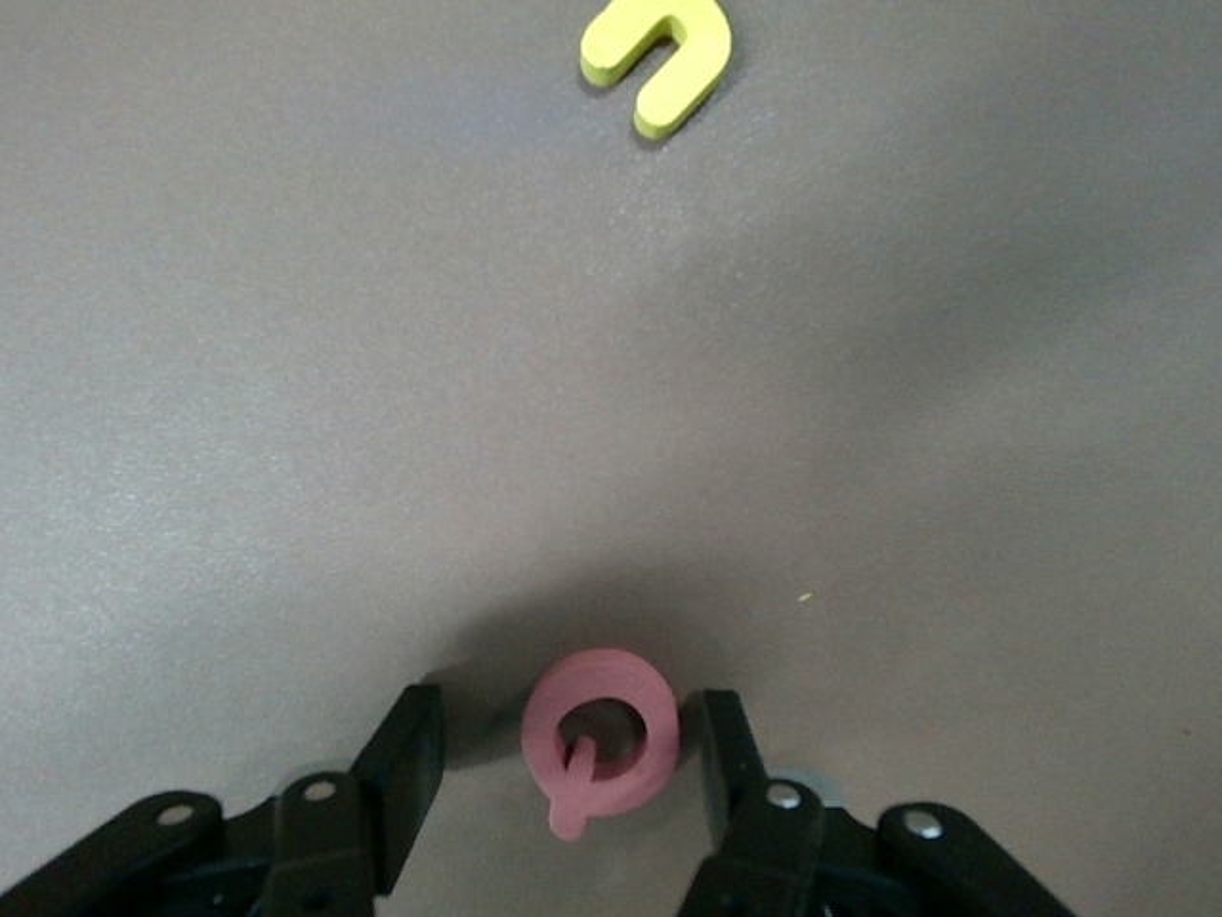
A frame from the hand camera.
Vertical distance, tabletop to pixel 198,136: 0.000 meters.
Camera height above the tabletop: 0.148 meters.
